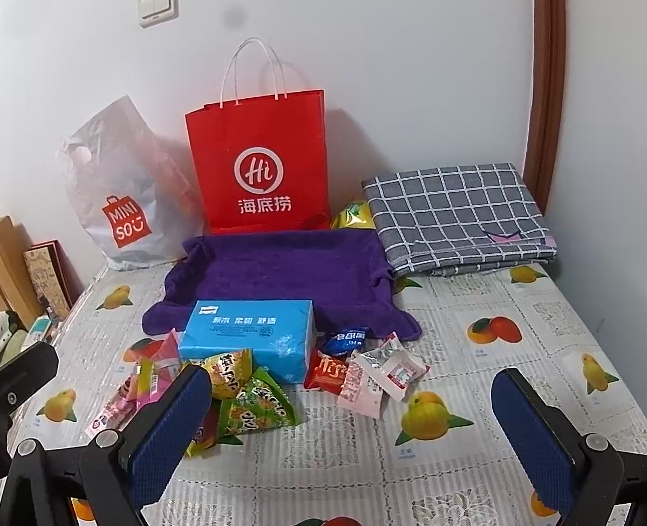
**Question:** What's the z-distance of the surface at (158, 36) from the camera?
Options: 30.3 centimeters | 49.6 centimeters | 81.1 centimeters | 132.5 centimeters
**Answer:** 49.6 centimeters

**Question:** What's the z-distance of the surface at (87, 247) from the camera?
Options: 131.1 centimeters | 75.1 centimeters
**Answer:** 75.1 centimeters

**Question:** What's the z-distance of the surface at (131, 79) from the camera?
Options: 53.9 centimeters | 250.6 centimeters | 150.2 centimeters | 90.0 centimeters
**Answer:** 53.9 centimeters

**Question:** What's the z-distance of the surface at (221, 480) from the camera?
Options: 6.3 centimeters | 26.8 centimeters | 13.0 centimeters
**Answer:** 26.8 centimeters

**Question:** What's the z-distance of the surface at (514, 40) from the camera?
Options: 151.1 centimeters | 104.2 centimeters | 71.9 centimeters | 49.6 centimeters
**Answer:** 49.6 centimeters

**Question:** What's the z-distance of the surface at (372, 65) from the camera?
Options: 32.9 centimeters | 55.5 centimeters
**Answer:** 55.5 centimeters

